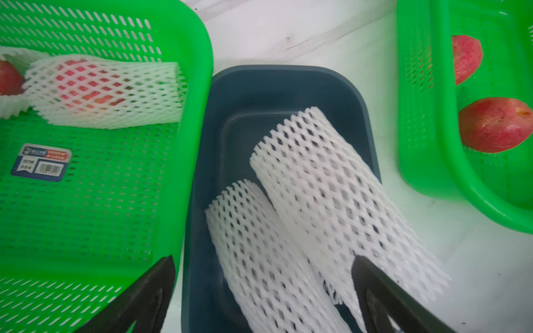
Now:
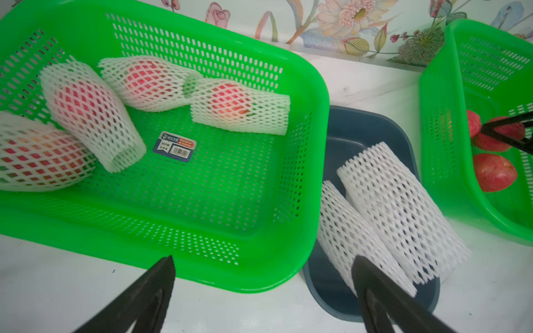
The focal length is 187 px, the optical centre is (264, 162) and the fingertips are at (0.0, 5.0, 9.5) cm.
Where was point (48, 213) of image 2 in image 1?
out of view
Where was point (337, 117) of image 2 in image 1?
[256, 82]
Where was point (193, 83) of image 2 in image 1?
[25, 69]
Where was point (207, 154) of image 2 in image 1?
[89, 165]
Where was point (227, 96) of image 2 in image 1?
[68, 80]
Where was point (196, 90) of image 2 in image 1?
[28, 79]
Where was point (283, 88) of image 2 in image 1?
[167, 53]
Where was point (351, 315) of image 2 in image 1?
out of view
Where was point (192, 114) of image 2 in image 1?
[42, 115]
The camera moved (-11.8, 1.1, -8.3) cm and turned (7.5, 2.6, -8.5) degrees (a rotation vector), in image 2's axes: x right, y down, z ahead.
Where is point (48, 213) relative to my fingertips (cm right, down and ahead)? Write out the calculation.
In image 1: out of view, so can't triangulate
Estimated depth ≈ 16.7 cm
Right of the camera ≈ -19.4 cm
Down from the camera ≈ 4.3 cm
From the fingertips = (right, down, depth) − fingertips = (-19.4, 4.3, 16.7) − (0.0, 5.0, 9.5) = (-19.4, -0.7, 7.2) cm
Would the fingertips close on that exact spot? no
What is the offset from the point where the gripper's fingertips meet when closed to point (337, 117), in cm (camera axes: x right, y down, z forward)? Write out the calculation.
In image 1: (256, 82)
Lens distortion: small
With the camera's turn undone = (256, 82) rotated by (-7.5, -2.6, 8.5) degrees = (258, 109)
Shift in x = 258 − 337 = -79 px
Pixels from centre = 258 − 264 = -6 px
Depth = (focal length × move right − pixels from centre × move ahead) / shift = (187 × (-11.8) − (-6) × (-8.3)) / (-79) = (-2206.6 − 49.8) / (-79) = -2256.4 / (-79) = 28.6 cm
Right of the camera ≈ 11.2 cm
Down from the camera ≈ -6.3 cm
From the fingertips = (right, down, depth) − fingertips = (11.2, -6.3, 28.6) − (0.0, 5.0, 9.5) = (11.2, -11.3, 19.1) cm
Would the fingertips close on that exact spot? no
